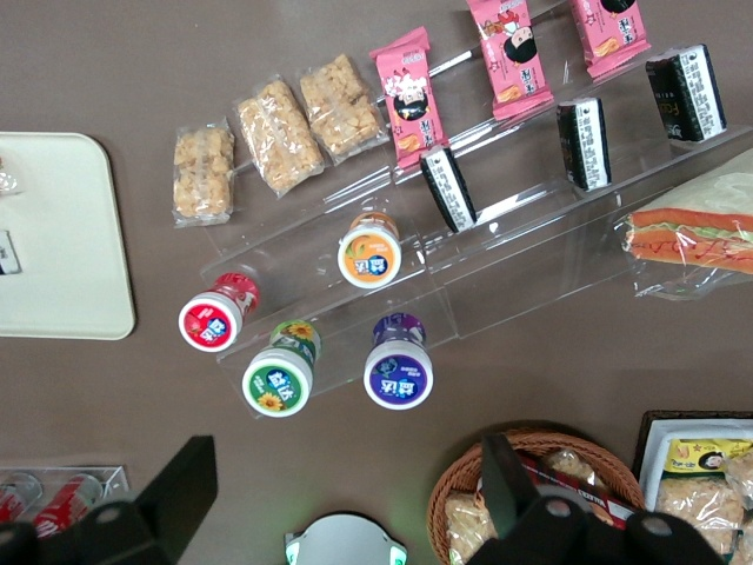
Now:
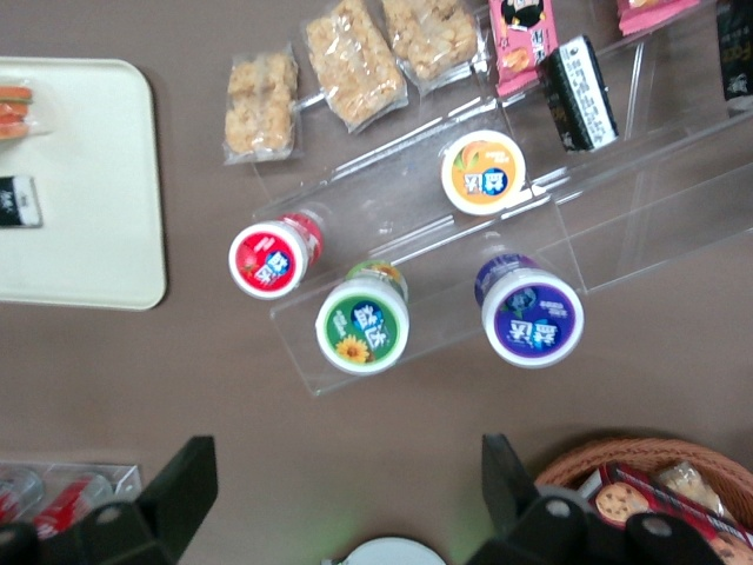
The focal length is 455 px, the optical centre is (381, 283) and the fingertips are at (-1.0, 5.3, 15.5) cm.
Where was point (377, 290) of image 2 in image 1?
[284, 361]
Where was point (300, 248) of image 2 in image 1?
[234, 315]
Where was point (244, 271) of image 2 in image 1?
[191, 333]
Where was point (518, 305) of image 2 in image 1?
[385, 370]
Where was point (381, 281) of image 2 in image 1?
[290, 350]
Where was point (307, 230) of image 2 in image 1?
[243, 290]
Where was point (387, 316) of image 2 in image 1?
[293, 379]
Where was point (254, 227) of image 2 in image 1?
[197, 300]
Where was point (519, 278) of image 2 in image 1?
[385, 350]
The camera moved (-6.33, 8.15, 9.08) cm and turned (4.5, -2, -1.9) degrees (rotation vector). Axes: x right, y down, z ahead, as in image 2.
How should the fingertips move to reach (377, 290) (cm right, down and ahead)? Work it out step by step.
Same point in image 1: (284, 361)
Lens distortion: small
With the camera's turn undone = (284, 361) rotated by (-4.5, 2, 1.9) degrees = (296, 395)
Parallax in y = 395 - 290 = 105 px
Pixels from centre = 395 - 283 = 112 px
Depth = (focal length · move down - pixels from centre · move ahead) / parallax = (455 · 8.15 - 112 · 9.08) / 105 = (3708.25 - 1016.96) / 105 = 2691.29 / 105 = 25.6 cm
Right of the camera = (x - centre x) · depth / focal length = (377 - 381) · 25.6 / 455 = -0.2 cm
Down from the camera = (y - centre y) · depth / focal length = (290 - 283) · 25.6 / 455 = 0.4 cm
From the fingertips = (right, down, depth) - fingertips = (-0.2, 0.4, 25.6) - (-1.0, 5.3, 15.5) = (0.8, -4.9, 10.1) cm
Between the fingers? no
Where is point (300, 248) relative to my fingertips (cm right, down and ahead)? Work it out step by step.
Same point in image 1: (234, 315)
Lens distortion: small
With the camera's turn undone = (234, 315) rotated by (-4.5, 2, 1.9) degrees = (249, 346)
Parallax in y = 346 - 248 = 98 px
Pixels from centre = 346 - 283 = 63 px
Depth = (focal length · move down - pixels from centre · move ahead) / parallax = (455 · 8.15 - 63 · 9.08) / 98 = (3708.25 - 572.04) / 98 = 3136.21 / 98 = 32.0 cm
Right of the camera = (x - centre x) · depth / focal length = (300 - 381) · 32.0 / 455 = -5.7 cm
Down from the camera = (y - centre y) · depth / focal length = (248 - 283) · 32.0 / 455 = -2.5 cm
From the fingertips = (right, down, depth) - fingertips = (-5.7, -2.5, 32.0) - (-1.0, 5.3, 15.5) = (-4.7, -7.8, 16.5) cm
Between the fingers? no
